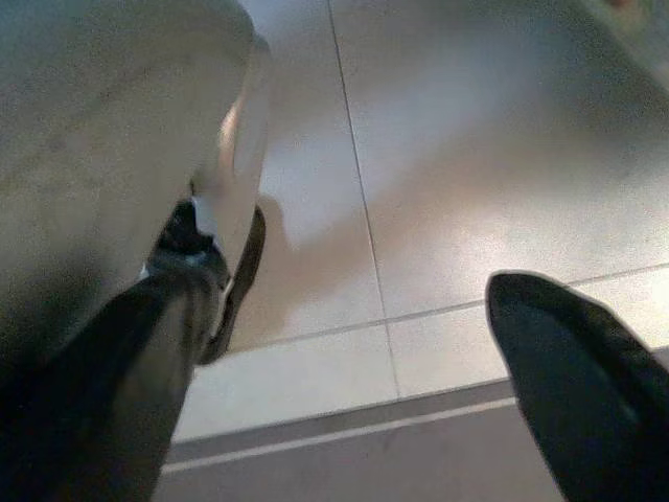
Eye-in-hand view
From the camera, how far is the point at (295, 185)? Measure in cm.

57.0 centimetres

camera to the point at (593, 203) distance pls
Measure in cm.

56.6 centimetres

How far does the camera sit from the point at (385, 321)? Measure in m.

0.578 metres

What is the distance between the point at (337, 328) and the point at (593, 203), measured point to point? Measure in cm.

38.5 centimetres

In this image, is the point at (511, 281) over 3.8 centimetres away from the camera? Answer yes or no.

Yes

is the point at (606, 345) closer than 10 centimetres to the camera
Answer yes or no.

Yes

